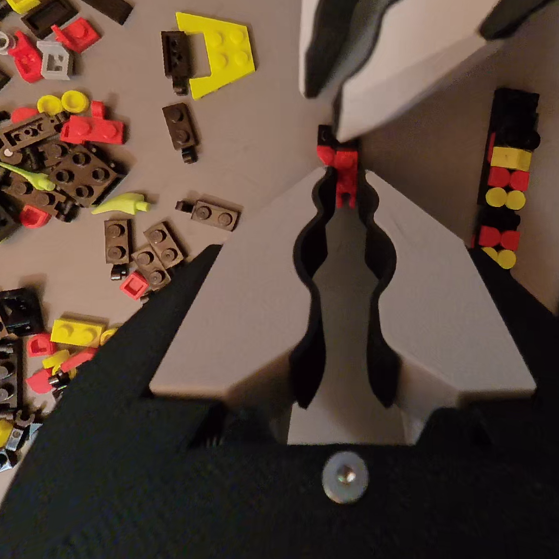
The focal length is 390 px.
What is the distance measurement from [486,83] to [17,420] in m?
0.219

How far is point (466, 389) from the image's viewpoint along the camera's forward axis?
64 mm

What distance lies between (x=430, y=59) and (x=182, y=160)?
0.328ft

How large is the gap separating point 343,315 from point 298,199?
0.219 ft

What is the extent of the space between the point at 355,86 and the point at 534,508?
10.0 centimetres

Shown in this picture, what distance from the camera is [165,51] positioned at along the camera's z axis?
0.452 feet

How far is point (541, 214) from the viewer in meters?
0.149

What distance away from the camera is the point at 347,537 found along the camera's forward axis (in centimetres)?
5.0

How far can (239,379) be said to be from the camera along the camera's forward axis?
0.072m

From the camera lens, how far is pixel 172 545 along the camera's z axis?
5.4cm

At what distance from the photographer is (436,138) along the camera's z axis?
0.144 m

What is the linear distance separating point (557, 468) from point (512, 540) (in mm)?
14

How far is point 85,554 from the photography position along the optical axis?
0.180 feet

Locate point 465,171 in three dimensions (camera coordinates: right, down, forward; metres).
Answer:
(0.077, -0.045, 0.147)

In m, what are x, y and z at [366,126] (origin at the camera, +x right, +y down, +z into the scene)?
(0.028, -0.050, 0.116)

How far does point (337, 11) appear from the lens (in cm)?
10.3

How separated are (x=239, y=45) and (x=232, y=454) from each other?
5.32 inches

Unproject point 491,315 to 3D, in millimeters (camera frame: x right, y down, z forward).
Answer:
(42, 7, 73)
